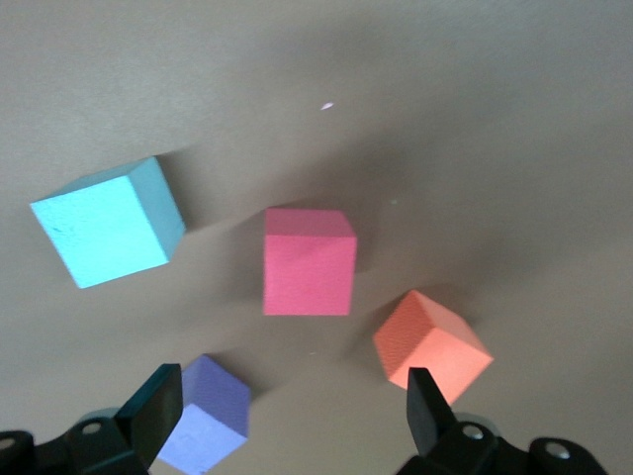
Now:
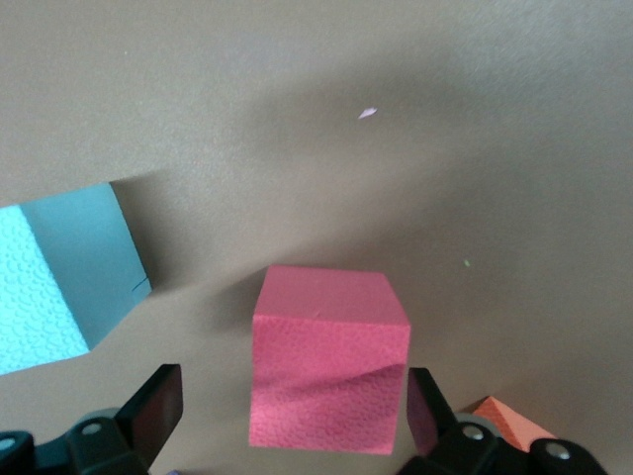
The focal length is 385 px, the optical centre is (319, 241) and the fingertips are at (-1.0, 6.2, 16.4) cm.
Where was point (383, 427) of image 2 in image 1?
[342, 298]
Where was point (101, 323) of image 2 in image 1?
[170, 246]
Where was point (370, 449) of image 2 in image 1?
[336, 313]
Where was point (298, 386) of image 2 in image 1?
[292, 275]
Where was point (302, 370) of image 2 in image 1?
[294, 266]
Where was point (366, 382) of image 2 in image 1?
[331, 271]
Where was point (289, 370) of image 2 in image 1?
[286, 266]
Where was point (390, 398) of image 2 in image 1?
[346, 280]
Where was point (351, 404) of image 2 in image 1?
[323, 284]
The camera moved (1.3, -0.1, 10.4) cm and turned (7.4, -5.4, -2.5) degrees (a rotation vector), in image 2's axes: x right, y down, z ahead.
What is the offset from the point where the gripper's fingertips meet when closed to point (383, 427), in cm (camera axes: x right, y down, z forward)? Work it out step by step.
Same point in image 1: (342, 298)
Lens distortion: small
With the camera's turn undone = (342, 298) rotated by (-7.4, 5.4, 2.5) degrees = (376, 353)
Parallax in y = 353 − 427 = -74 px
Pixels from centre = 353 − 241 = 112 px
Depth = (focal length × move down − pixels from centre × move ahead) / parallax = (385 × (-0.1) − 112 × 10.4) / (-74) = (-38.5 − 1164.8) / (-74) = -1203.3 / (-74) = 16.3 cm
Right of the camera = (x − centre x) × depth / focal length = (383 − 319) × 16.3 / 385 = 2.7 cm
Down from the camera = (y − centre y) × depth / focal length = (427 − 241) × 16.3 / 385 = 7.9 cm
Offset = (right, down, depth) − fingertips = (2.7, 7.9, 16.3) − (-1.0, 6.2, 16.4) = (3.7, 1.7, -0.1) cm
If I closed now, would that point be between the fingertips? maybe
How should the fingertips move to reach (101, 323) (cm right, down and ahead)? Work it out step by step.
Same point in image 1: (170, 246)
Lens distortion: small
With the camera's turn undone = (170, 246) rotated by (-7.4, 5.4, 2.5) degrees = (208, 290)
Parallax in x = 208 − 101 = 107 px
Pixels from centre = 208 − 319 = -111 px
Depth = (focal length × move right − pixels from centre × move ahead) / parallax = (385 × 1.3 − (-111) × 10.4) / 107 = (500.5 − (-1154.4)) / 107 = 1654.9 / 107 = 15.5 cm
Right of the camera = (x − centre x) × depth / focal length = (101 − 319) × 15.5 / 385 = -8.8 cm
Down from the camera = (y − centre y) × depth / focal length = (323 − 241) × 15.5 / 385 = 3.3 cm
Offset = (right, down, depth) − fingertips = (-8.8, 3.3, 15.5) − (-1.0, 6.2, 16.4) = (-7.8, -2.9, -0.9) cm
If I closed now, would that point be between the fingertips? no
